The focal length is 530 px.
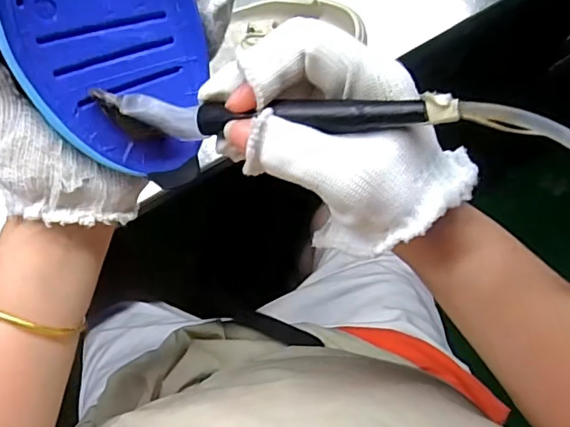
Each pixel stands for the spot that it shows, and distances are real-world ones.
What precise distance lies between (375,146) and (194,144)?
4.15 inches

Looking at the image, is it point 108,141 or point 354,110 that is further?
point 108,141

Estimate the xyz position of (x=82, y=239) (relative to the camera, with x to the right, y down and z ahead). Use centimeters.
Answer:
(-10.9, 1.4, 27.9)

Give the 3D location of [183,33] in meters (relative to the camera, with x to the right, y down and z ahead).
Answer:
(-0.052, -0.092, 0.263)

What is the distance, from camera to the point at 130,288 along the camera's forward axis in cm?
73.1

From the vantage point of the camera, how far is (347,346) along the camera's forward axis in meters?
0.44

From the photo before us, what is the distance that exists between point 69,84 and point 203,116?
2.61 inches

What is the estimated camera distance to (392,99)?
0.23 m

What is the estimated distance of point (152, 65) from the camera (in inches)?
10.42

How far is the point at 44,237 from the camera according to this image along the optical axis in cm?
26.9

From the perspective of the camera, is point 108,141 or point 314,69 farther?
point 108,141

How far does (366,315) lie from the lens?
532mm

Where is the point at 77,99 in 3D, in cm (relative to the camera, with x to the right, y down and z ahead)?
(-10.0, -5.6, 24.9)

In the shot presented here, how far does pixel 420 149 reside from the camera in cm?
22.7

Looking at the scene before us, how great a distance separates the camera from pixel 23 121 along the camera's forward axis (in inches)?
9.40

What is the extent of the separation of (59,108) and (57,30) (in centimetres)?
3.5

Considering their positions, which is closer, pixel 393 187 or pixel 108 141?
pixel 393 187

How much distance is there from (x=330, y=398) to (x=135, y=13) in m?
0.21

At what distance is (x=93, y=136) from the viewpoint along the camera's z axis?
257 mm

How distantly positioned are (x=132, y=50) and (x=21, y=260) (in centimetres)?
12.2

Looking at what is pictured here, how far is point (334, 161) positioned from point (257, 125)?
35 mm
